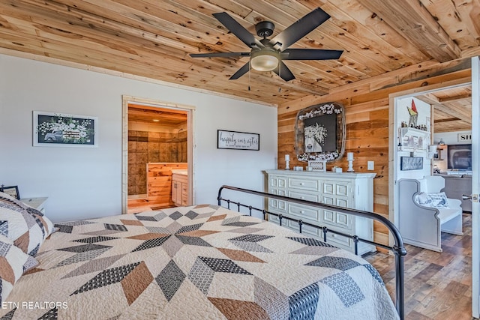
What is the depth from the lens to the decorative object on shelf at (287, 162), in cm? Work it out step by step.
Opposite edges: (287, 154), (287, 169)
Actual size across the line of sight: about 28.9 cm
Size in the image = 169 - 154 = 15 px
Focal length: about 230 px
Distance from the camera = focal length * actual size / size in the image = 230 * 28.9 / 15 = 443.1 cm
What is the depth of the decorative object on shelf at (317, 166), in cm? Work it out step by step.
Opposite edges: (307, 165), (326, 166)
Actual size across the line of sight: about 30.8 cm
Size in the image = sqrt((326 - 307)^2 + (166 - 165)^2) = 19 px
Distance from the camera = focal length * actual size / size in the image = 230 * 30.8 / 19 = 372.8 cm
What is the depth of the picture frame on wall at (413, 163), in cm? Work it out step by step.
Opposite edges: (400, 163), (423, 163)
Actual size across the line of sight: about 35.7 cm
Size in the image = 423 - 400 = 23 px
Distance from the camera = focal length * actual size / size in the image = 230 * 35.7 / 23 = 357.0 cm
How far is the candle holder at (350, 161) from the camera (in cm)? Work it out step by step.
Opposite edges: (350, 151), (351, 172)
Actual size across the line of sight: about 29.4 cm
Size in the image = sqrt((351 - 350)^2 + (172 - 151)^2) = 21 px
Distance from the camera = focal length * actual size / size in the image = 230 * 29.4 / 21 = 322.0 cm
